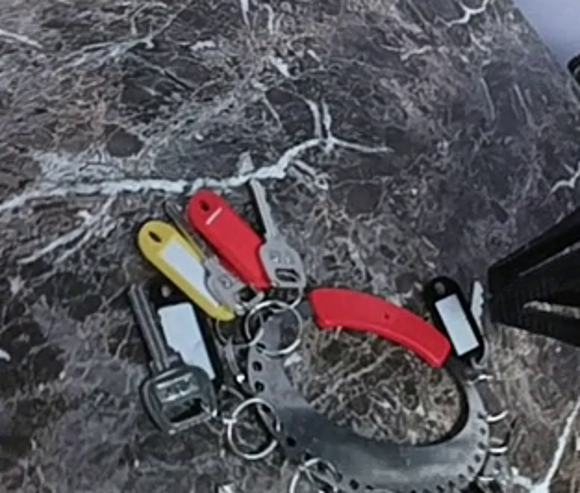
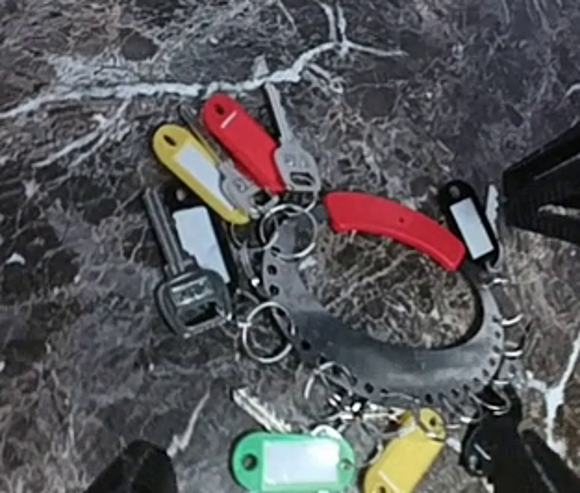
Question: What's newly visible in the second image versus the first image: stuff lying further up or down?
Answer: down

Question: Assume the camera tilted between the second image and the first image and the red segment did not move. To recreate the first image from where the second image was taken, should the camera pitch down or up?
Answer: up

